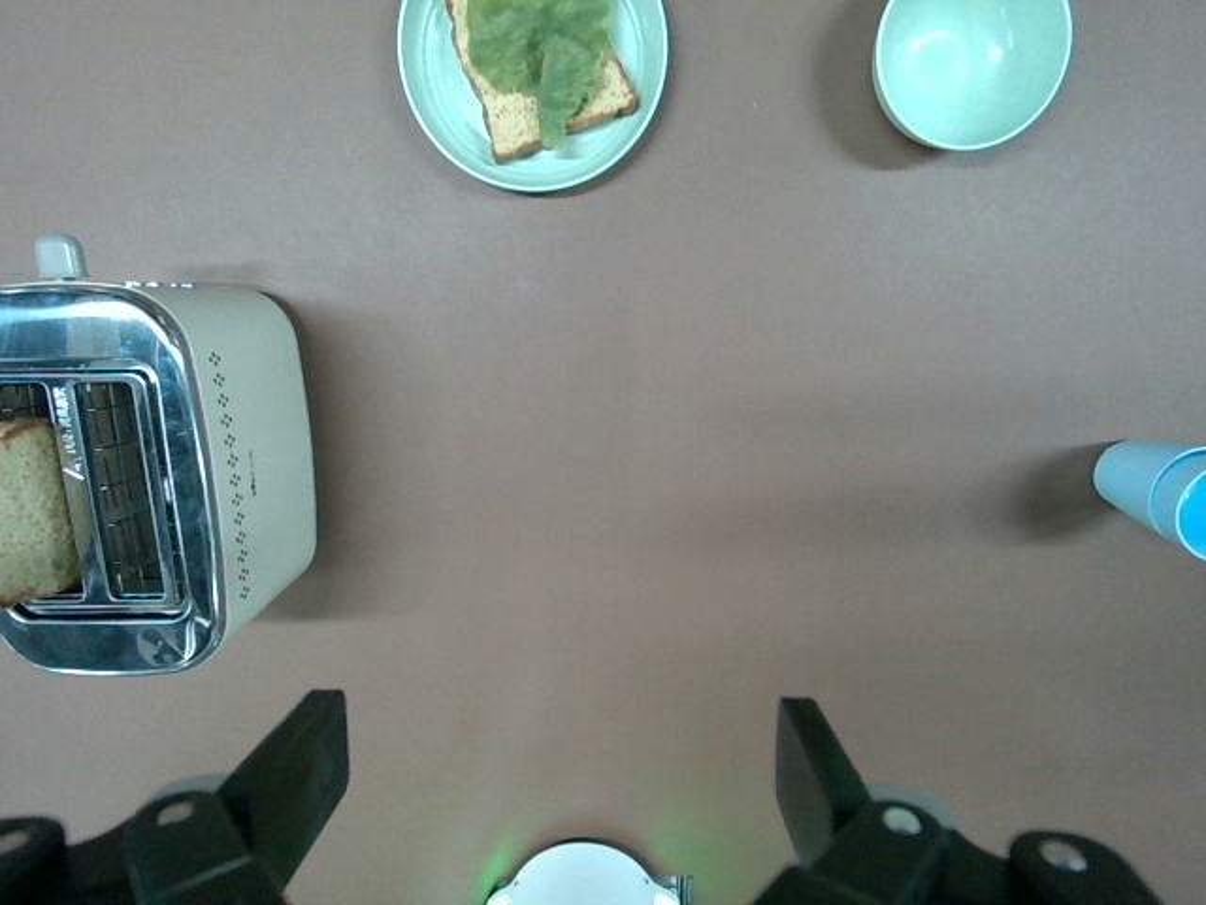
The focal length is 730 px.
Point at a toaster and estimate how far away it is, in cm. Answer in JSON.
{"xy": [170, 387], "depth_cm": 43.6}
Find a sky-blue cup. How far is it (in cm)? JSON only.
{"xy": [1154, 481], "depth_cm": 54.3}
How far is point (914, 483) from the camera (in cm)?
62.7
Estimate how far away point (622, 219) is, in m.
0.583
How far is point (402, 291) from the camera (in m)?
0.596
